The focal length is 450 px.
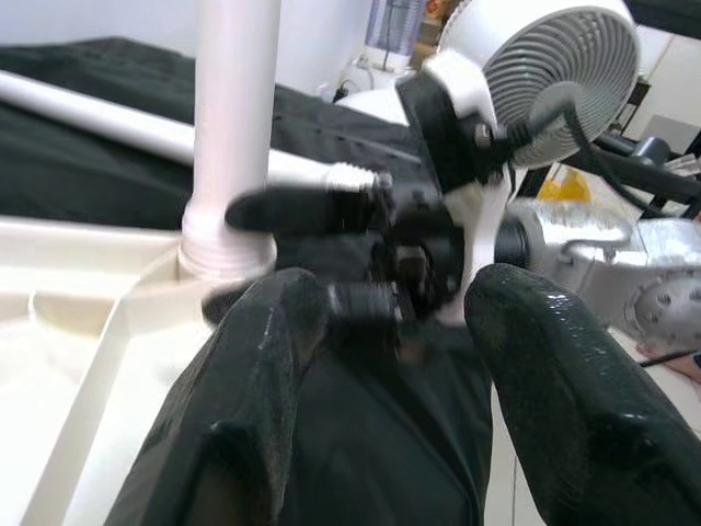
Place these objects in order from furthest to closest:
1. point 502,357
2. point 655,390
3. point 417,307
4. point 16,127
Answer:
1. point 16,127
2. point 417,307
3. point 502,357
4. point 655,390

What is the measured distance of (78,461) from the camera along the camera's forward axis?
0.14 m

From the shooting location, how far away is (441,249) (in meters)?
0.19

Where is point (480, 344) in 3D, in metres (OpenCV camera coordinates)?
(0.028, 0.019, 0.096)

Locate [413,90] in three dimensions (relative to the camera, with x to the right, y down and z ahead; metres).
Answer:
(0.023, -0.065, 0.168)

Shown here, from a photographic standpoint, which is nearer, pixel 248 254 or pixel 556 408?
pixel 556 408

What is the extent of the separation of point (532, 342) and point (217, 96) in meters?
0.18

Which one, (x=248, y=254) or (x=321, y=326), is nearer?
(x=321, y=326)

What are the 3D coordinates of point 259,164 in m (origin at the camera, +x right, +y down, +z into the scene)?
(-0.048, -0.048, 0.223)

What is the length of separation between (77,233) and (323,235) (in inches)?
4.96

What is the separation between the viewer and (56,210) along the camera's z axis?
0.857 feet

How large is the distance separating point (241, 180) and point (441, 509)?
17.3 centimetres

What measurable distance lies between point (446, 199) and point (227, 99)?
0.11m

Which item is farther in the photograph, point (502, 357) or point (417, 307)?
point (417, 307)

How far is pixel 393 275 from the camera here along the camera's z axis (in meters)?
0.20

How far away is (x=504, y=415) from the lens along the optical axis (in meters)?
0.09

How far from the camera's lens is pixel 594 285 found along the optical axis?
8.57 inches

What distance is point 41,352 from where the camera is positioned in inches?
7.09

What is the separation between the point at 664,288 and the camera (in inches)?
8.50

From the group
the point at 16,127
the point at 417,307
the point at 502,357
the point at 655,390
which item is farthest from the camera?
the point at 16,127

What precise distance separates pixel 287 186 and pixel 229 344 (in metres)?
0.17

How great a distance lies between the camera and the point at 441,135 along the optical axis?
6.58 inches

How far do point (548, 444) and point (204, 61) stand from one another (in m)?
0.20
